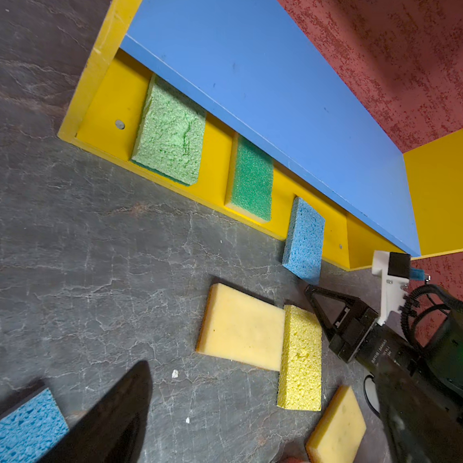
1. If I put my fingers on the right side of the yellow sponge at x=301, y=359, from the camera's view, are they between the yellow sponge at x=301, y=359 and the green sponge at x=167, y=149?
No
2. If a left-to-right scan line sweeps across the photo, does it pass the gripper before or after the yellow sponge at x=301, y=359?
Before
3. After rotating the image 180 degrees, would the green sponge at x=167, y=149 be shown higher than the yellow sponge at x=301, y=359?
No
